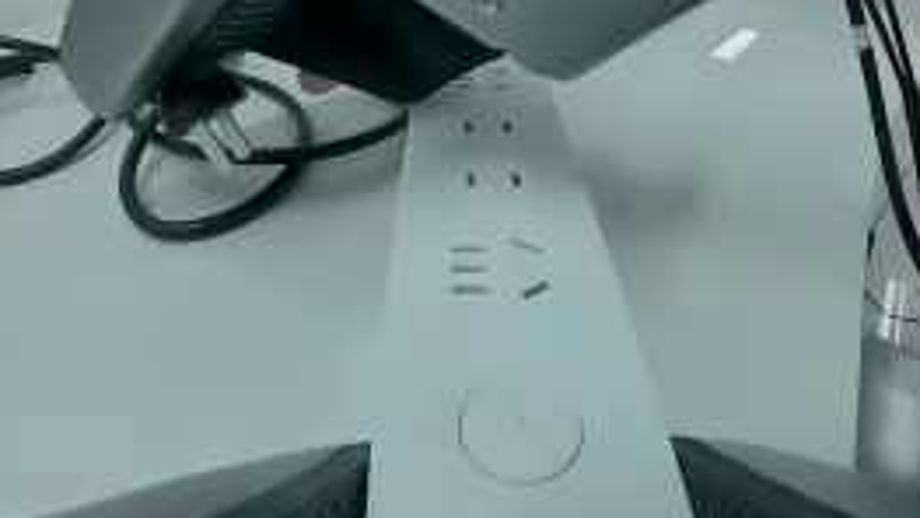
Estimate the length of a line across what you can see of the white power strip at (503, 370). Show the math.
Physical size ~ 5.1 cm
Edge pixels: (375, 406), (635, 335)
Size in the image = sqrt((635 - 375)**2 + (406 - 335)**2) = 270 px
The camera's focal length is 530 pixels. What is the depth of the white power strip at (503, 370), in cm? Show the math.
Distance = focal length * physical size / size in the image = 530 * 5.1 / 270 = 10.0 cm
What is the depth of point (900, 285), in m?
1.57
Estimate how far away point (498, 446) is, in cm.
8.3
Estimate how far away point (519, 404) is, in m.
0.09
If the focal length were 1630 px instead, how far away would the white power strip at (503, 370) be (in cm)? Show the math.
Distance = focal length * physical size / size in the image = 1630 * 5.1 / 270 = 30.8 cm
